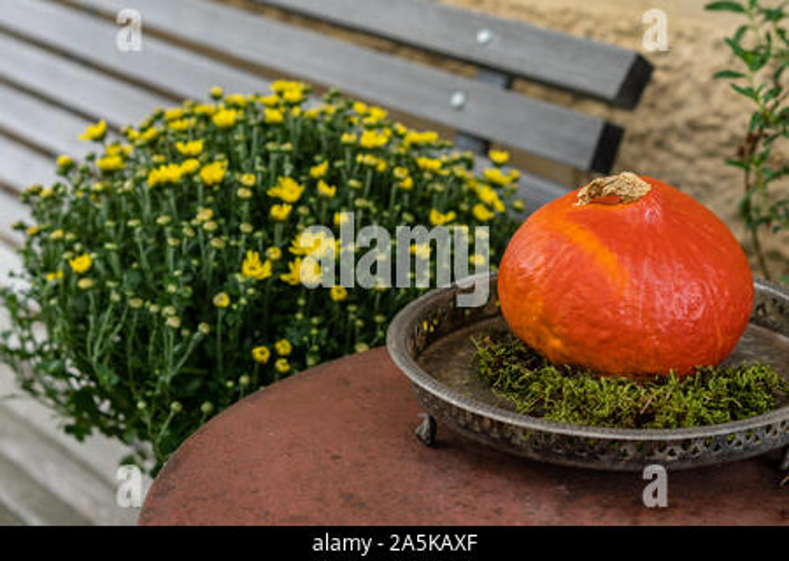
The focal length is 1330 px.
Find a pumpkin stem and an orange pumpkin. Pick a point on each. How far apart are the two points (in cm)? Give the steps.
Pumpkin stem: at (614, 188), depth ≈ 92.1 cm
Orange pumpkin: at (626, 281), depth ≈ 90.2 cm
Difference across the image ≈ 6.5 cm
Depth difference = 92.1 - 90.2 = 1.9 cm
Distance = √(difference across the image² + depth difference²) = √(6.5² + 1.9²) = 6.8 cm
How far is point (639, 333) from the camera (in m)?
0.90
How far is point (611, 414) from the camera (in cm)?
88.7
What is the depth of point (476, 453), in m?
0.95
